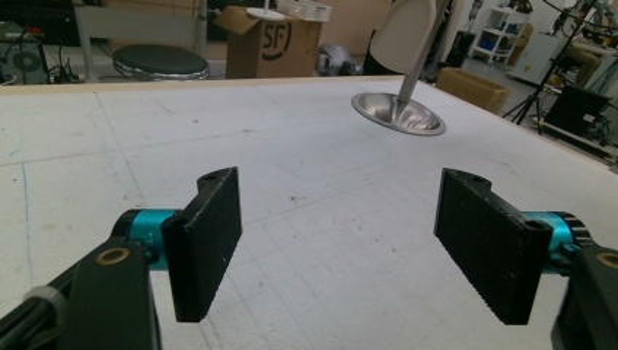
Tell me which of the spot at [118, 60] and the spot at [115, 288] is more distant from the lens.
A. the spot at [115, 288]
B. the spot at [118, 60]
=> B
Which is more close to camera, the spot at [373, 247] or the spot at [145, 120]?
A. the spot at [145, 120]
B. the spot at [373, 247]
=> B
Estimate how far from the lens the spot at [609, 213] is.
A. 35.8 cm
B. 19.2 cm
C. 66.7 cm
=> A
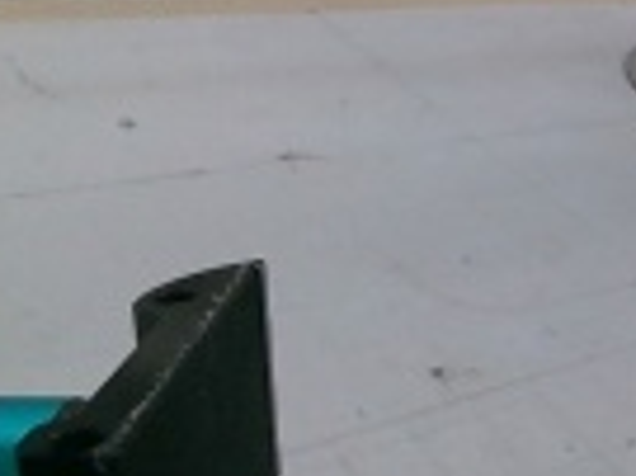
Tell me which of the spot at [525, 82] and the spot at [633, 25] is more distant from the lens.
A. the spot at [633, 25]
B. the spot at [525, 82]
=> A
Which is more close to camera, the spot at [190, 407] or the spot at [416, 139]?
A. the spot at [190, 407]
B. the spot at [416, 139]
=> A
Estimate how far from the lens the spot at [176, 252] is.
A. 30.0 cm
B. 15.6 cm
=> A
